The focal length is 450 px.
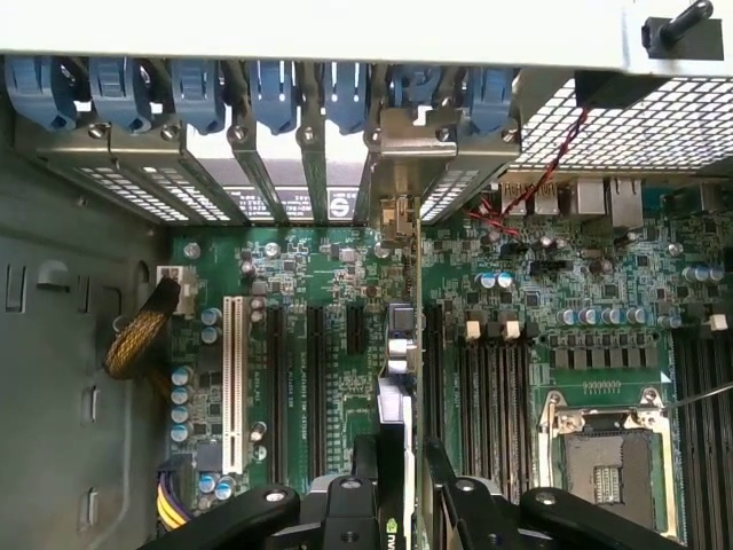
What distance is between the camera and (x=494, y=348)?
240mm

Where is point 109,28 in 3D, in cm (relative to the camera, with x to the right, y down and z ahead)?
(-5.1, -5.1, 8.9)

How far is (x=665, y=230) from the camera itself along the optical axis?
0.845 feet

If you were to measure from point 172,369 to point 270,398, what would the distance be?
5.2 centimetres

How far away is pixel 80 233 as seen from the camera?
0.538 feet

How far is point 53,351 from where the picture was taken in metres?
0.148

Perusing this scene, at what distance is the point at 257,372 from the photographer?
23.2 centimetres

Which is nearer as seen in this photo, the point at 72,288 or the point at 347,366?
the point at 72,288

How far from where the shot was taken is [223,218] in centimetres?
22.3

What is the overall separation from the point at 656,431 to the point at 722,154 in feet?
0.482

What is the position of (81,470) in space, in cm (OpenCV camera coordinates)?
(-10.4, 7.0, 16.3)

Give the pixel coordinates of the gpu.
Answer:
[395,505]

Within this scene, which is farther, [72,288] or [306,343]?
[306,343]

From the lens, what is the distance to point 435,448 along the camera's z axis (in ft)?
0.405

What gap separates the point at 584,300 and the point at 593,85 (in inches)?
6.38

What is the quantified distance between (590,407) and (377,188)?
6.87 inches

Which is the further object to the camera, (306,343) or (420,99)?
(306,343)

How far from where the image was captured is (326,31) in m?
0.093
